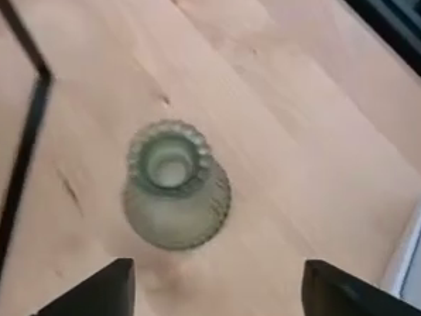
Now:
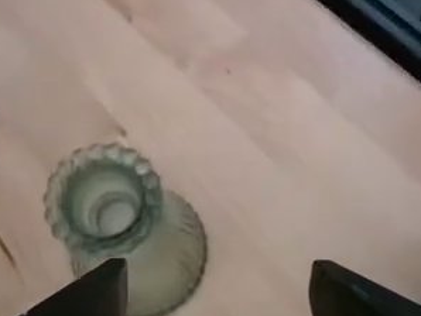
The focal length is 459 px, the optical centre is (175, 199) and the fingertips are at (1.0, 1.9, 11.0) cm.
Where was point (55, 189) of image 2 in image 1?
[135, 151]
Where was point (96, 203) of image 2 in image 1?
[157, 160]
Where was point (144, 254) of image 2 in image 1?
[190, 202]
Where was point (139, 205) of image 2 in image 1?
[192, 167]
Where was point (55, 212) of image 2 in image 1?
[136, 168]
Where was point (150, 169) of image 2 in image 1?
[203, 142]
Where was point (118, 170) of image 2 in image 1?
[179, 140]
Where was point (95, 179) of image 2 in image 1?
[161, 145]
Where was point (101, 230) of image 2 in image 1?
[159, 180]
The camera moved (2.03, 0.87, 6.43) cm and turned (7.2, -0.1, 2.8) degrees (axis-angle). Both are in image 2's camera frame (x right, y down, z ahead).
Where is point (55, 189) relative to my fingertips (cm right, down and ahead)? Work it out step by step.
In image 1: (135, 151)
Lens distortion: small
With the camera's turn undone = (135, 151) rotated by (-7.2, 0.1, -2.8) degrees = (135, 211)
Disparity in x = 135 - 55 = 80 px
Pixels from centre = 135 - 175 = -40 px
Depth = (focal length * move right - pixels from centre * move ahead) / disparity = (459 * 2.03 - (-40) * 6.43) / 80 = (931.77 - (-257.2)) / 80 = 1188.97 / 80 = 14.9 cm
Right of the camera = (x - centre x) * depth / focal length = (55 - 175) * 14.9 / 459 = -3.9 cm
Down from the camera = (y - centre y) * depth / focal length = (189 - 199) * 14.9 / 459 = -0.3 cm
Offset = (right, down, depth) - fingertips = (-3.9, -0.3, 14.9) - (1.0, 1.9, 11.0) = (-4.9, -2.2, 3.9) cm
Between the fingers? no
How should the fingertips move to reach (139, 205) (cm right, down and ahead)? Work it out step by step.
In image 1: (192, 167)
Lens distortion: small
With the camera's turn undone = (192, 167) rotated by (-7.2, 0.1, -2.8) degrees = (193, 224)
Disparity in x = 193 - 139 = 54 px
Pixels from centre = 193 - 175 = 18 px
Depth = (focal length * move right - pixels from centre * move ahead) / disparity = (459 * 2.03 - 18 * 6.43) / 54 = (931.77 - 115.74) / 54 = 816.03 / 54 = 15.1 cm
Right of the camera = (x - centre x) * depth / focal length = (139 - 175) * 15.1 / 459 = -1.2 cm
Down from the camera = (y - centre y) * depth / focal length = (205 - 199) * 15.1 / 459 = 0.2 cm
Offset = (right, down, depth) - fingertips = (-1.2, 0.2, 15.1) - (1.0, 1.9, 11.0) = (-2.2, -1.7, 4.1) cm
Between the fingers? no
